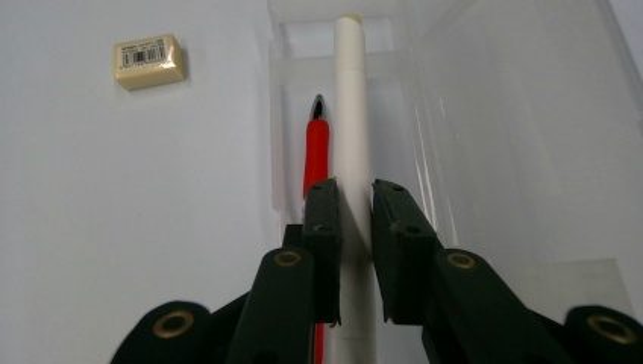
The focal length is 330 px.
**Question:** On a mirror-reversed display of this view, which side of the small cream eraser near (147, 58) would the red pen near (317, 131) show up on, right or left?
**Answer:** left

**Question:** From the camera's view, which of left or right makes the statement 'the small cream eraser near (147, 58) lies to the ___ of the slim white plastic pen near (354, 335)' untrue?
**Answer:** right

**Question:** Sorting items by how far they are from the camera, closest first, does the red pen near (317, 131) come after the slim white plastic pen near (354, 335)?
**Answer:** yes

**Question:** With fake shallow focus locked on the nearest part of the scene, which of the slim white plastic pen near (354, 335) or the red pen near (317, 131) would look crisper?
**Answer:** the slim white plastic pen

